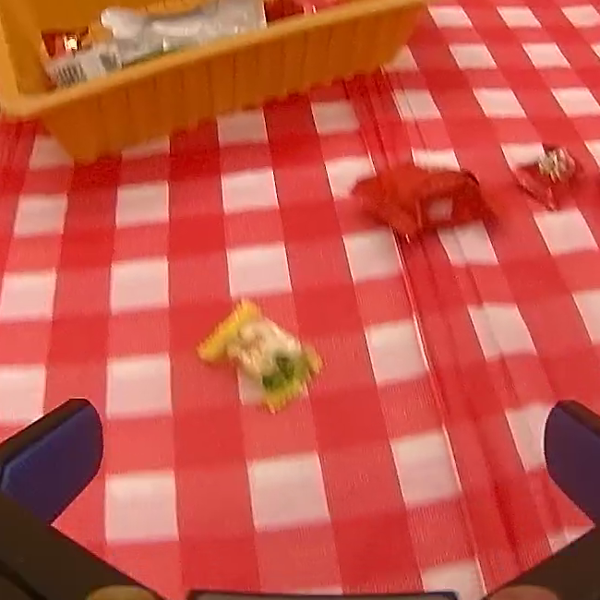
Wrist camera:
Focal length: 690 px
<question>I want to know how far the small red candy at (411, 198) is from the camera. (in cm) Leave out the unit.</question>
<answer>31.8</answer>
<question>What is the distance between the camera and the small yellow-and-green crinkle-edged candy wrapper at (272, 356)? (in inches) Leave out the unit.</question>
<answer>10.9</answer>
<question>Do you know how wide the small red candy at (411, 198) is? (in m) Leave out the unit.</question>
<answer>0.032</answer>
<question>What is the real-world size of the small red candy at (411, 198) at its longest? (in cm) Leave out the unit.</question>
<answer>5.6</answer>
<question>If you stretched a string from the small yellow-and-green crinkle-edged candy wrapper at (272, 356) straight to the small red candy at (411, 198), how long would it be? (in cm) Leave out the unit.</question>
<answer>9.9</answer>
